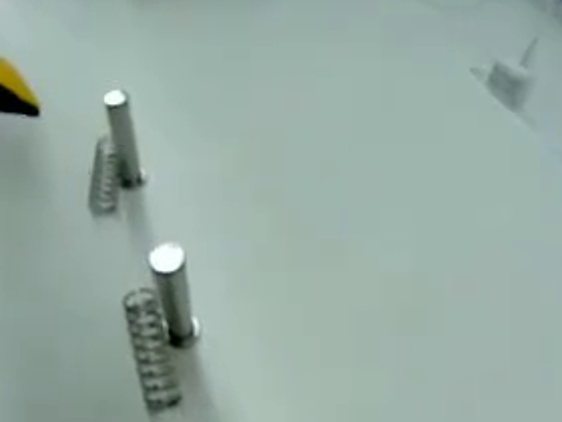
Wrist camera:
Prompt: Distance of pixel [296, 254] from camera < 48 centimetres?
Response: Yes

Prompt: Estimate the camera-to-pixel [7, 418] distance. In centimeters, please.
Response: 13.7 centimetres

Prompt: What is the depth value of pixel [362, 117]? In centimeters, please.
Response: 30.1 centimetres

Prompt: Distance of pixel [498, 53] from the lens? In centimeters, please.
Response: 46.7 centimetres

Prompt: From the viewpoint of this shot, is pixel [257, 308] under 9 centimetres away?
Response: No

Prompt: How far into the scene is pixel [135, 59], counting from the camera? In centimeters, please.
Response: 32.9 centimetres

